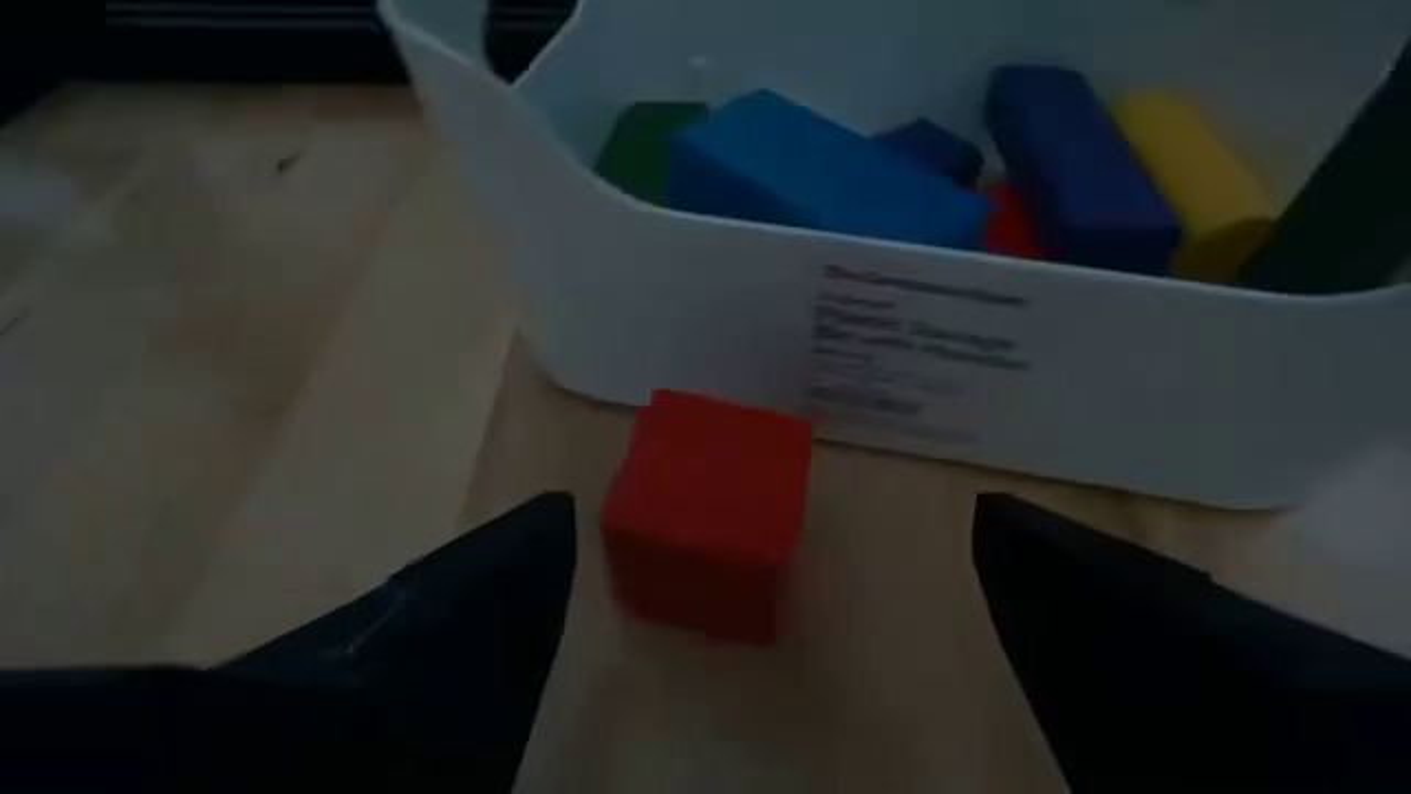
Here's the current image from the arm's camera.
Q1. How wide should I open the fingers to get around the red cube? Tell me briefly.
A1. The real width of the red cube is roughly 32 mm.

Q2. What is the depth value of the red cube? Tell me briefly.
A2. The red cube appears at a camera distance of 113 mm.

